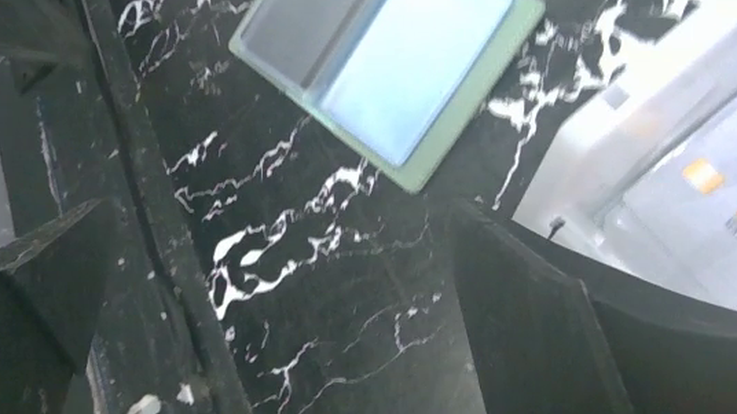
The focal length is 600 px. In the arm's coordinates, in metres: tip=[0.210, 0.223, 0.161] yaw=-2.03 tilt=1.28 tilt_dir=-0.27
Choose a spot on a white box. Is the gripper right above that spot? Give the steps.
White box: at (667, 94)
Spot straight below the gripper: (447, 268)
Gap right in the image ≈ 0.095 m
Gap up in the image ≈ 0.034 m
Image right, in the arm's axes = (cos(yaw), sin(yaw)) = (cos(-2.03), sin(-2.03)) = (-0.443, -0.896)
Image up, in the arm's axes = (-sin(yaw), cos(yaw)) = (0.896, -0.443)
Move = gap right × image right + gap up × image up = 0.095 × (-0.443, -0.896) + 0.034 × (0.896, -0.443) = (-0.012, -0.100) m
Target = tip + move = (0.210, 0.223) + (-0.012, -0.100) = (0.198, 0.123) m
Distance to move = √((-0.012)² + (-0.100)²) = 0.101 m
Lined up (within 0.02 m)? 0.101 ≥ 0.02, so no
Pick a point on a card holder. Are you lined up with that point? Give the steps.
Card holder: at (378, 46)
Spot straight below the gripper: (447, 268)
Gap right in the image ≈ -0.020 m
Gap up in the image ≈ 0.112 m
Image right, in the arm's axes = (cos(yaw), sin(yaw)) = (cos(-2.03), sin(-2.03)) = (-0.443, -0.896)
Image up, in the arm's axes = (-sin(yaw), cos(yaw)) = (0.896, -0.443)
Move = gap right × image right + gap up × image up = -0.020 × (-0.443, -0.896) + 0.112 × (0.896, -0.443) = (0.109, -0.032) m
Target = tip + move = (0.210, 0.223) + (0.109, -0.032) = (0.319, 0.191) m
Distance to move = √(0.109² + (-0.032)²) = 0.114 m
Lined up (within 0.02 m)? 0.114 ≥ 0.02, so no
